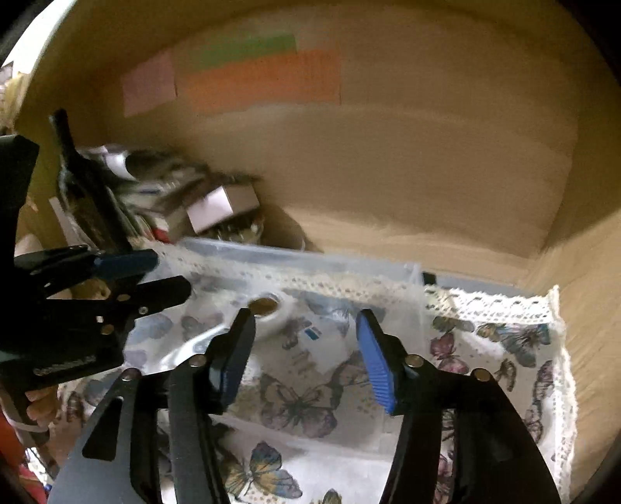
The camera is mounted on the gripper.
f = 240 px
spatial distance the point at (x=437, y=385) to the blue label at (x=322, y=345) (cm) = 17
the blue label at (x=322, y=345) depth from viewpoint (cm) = 22
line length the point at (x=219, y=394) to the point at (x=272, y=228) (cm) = 31
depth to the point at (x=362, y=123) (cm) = 23
